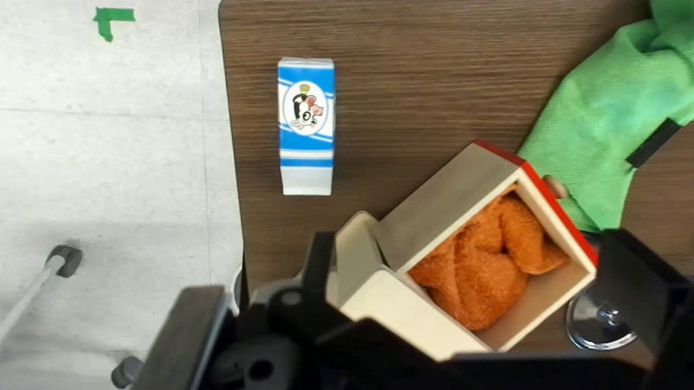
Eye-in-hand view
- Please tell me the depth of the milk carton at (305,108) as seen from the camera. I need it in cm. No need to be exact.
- 33cm or so.
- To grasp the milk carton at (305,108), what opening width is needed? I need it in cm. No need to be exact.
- 4cm, roughly.
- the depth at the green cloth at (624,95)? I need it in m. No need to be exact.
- 0.37m, roughly.
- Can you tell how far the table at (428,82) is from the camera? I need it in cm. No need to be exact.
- Somewhere near 38cm.
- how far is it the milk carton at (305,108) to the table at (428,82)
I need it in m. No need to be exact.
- That's roughly 0.10m.
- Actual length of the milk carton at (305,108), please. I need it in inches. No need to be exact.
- Looks like 4in.
